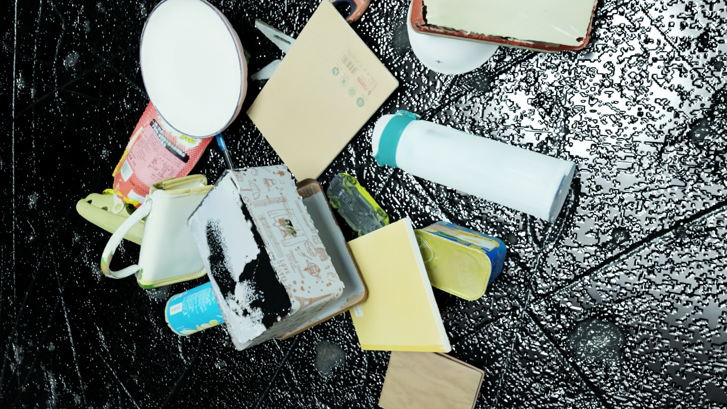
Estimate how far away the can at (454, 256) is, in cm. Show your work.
Endpoints: (413, 230), (504, 261)
True span ~ 10.9 cm
Span in the image = sqrt((504 - 413)**2 + (261 - 230)**2) = 96 px
Focal length ~ 520 px
Distance from the camera = focal length * true span / span in the image = 520 * 10.9 / 96 = 59.0 cm
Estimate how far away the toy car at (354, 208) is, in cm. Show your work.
Endpoints: (333, 178), (378, 229)
True span ~ 8.8 cm
Span in the image = sqrt((378 - 333)**2 + (229 - 178)**2) = 68 px
Distance from the camera = focal length * true span / span in the image = 520 * 8.8 / 68 = 67.3 cm
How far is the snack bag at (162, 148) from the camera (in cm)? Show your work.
Endpoints: (173, 127), (129, 203)
True span ~ 13.8 cm
Span in the image = sqrt((173 - 129)**2 + (203 - 127)**2) = 88 px
Distance from the camera = focal length * true span / span in the image = 520 * 13.8 / 88 = 81.5 cm
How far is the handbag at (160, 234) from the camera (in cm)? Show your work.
Endpoints: (158, 181), (157, 287)
True span ~ 15.5 cm
Span in the image = sqrt((158 - 157)**2 + (287 - 181)**2) = 106 px
Distance from the camera = focal length * true span / span in the image = 520 * 15.5 / 106 = 76.0 cm
